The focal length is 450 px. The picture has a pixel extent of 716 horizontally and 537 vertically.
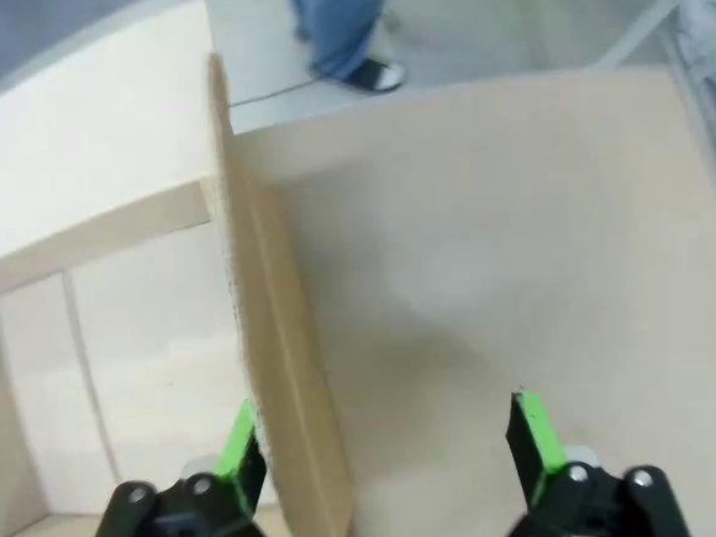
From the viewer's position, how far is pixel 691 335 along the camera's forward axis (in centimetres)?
31.5

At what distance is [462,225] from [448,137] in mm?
74

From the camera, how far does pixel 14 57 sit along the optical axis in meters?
1.38

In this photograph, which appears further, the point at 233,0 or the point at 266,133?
the point at 233,0

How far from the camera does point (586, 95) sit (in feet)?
1.13

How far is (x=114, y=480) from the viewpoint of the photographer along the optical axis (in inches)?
13.75

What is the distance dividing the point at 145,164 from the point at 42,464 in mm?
354

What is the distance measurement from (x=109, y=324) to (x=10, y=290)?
0.473 ft

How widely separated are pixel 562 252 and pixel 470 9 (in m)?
1.19

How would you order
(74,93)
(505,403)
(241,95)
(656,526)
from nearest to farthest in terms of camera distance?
(656,526) < (74,93) < (505,403) < (241,95)

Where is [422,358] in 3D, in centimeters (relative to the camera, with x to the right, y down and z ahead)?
(4.9, 6.9, 33.5)

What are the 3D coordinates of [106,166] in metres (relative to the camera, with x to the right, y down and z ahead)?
(-0.166, -0.068, 0.259)

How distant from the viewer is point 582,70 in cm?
34.7

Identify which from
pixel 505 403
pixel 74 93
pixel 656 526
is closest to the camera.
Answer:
pixel 656 526

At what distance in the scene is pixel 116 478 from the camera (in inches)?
13.76

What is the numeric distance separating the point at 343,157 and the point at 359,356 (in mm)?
158

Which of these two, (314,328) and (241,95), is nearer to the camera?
(314,328)

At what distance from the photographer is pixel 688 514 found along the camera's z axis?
0.30 m

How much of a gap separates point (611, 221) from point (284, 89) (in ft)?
3.67

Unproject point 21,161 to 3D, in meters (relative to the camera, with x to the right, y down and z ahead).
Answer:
(-0.254, -0.082, 0.263)

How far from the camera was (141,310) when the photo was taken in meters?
0.35

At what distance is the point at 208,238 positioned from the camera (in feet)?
1.17
